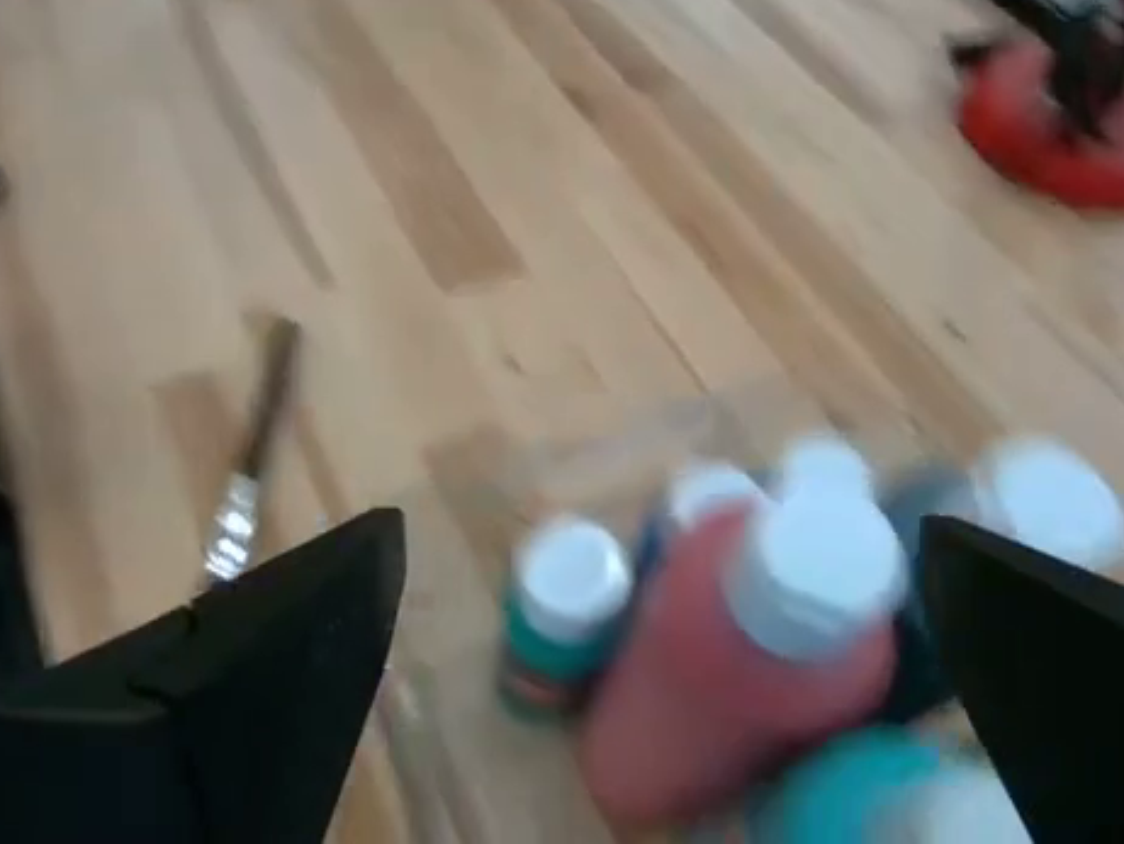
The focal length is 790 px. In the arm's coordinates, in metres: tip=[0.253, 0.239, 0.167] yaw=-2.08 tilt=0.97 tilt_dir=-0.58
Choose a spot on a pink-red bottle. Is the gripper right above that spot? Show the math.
Pink-red bottle: at (748, 638)
Spot straight below the gripper: (559, 784)
Error right in the image ≈ 0.023 m
Error up in the image ≈ 0.002 m
Image right, in the arm's axes = (cos(yaw), sin(yaw)) = (cos(-2.08), sin(-2.08)) = (-0.487, -0.873)
Image up, in the arm's axes = (-sin(yaw), cos(yaw)) = (0.873, -0.487)
Move = error right × image right + error up × image up = 0.023 × (-0.487, -0.873) + 0.002 × (0.873, -0.487) = (-0.009, -0.021) m
Goal = tip + move = (0.253, 0.239) + (-0.009, -0.021) = (0.244, 0.218) m
Length of the move = √((-0.009)² + (-0.021)²) = 0.023 m
Lined up (within 0.02 m)? 0.023 ≥ 0.02, so no
